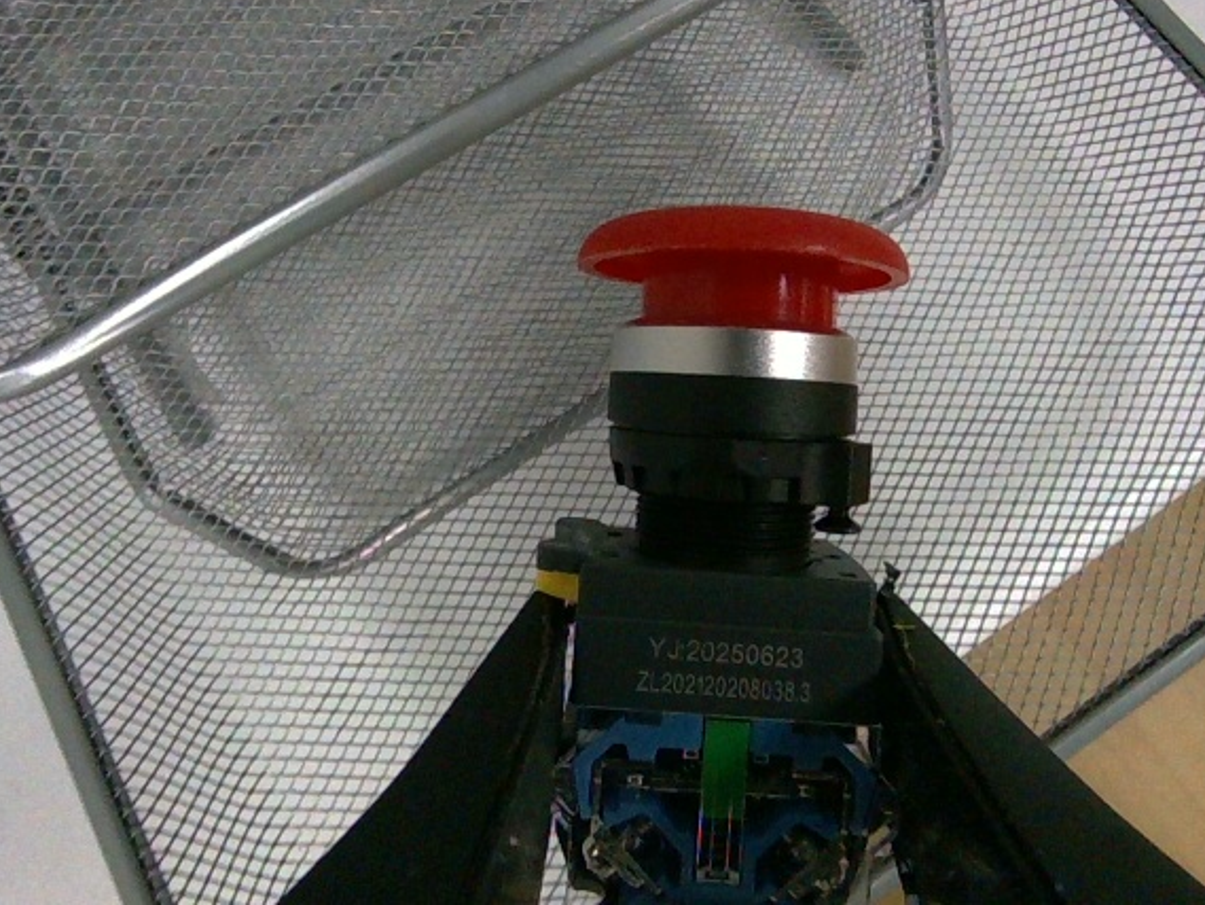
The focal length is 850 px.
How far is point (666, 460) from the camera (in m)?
0.09
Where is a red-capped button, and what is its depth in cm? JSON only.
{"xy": [750, 268], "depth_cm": 8.7}
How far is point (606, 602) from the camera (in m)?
0.08
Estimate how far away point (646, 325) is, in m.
0.09
